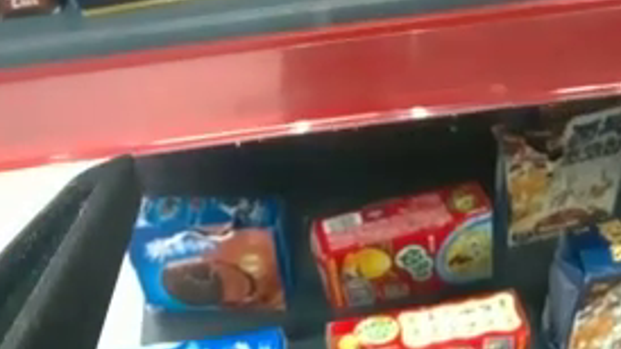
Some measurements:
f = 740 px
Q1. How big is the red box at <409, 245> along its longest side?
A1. 15.0cm

